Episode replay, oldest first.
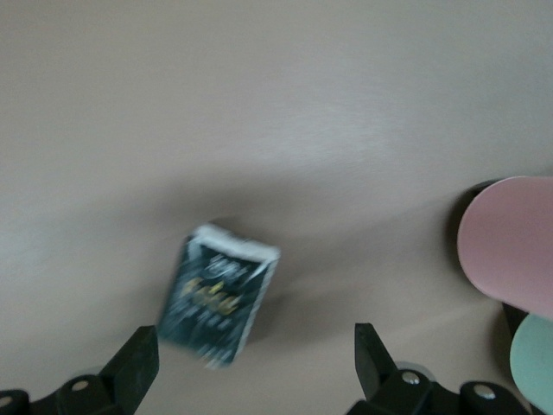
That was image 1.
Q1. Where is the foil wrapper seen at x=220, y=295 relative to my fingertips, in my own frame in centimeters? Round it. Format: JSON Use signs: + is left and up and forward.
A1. {"left_cm": 2, "up_cm": 0, "forward_cm": 4}

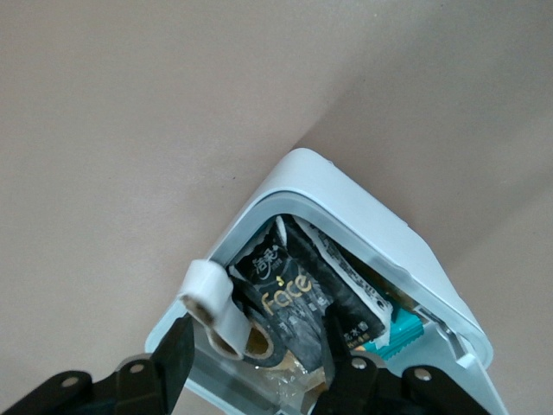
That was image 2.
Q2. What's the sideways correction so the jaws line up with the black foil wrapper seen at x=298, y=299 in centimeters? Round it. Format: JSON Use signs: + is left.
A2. {"left_cm": -2}

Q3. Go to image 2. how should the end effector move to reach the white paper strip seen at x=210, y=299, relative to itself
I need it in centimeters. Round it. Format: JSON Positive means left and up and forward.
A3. {"left_cm": 2, "up_cm": 2, "forward_cm": -1}

